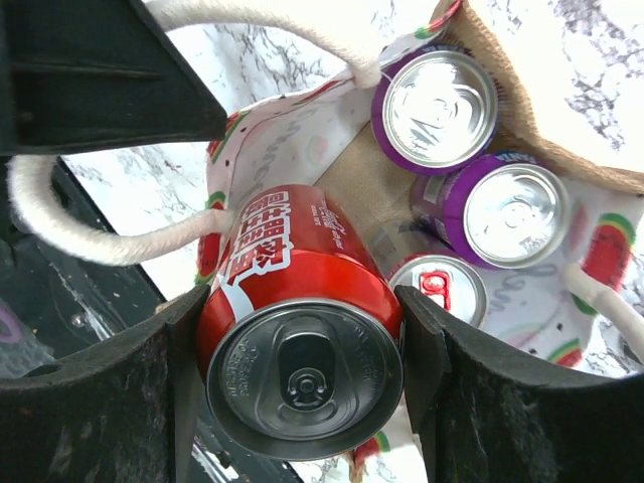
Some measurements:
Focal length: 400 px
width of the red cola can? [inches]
Approximately 2 inches
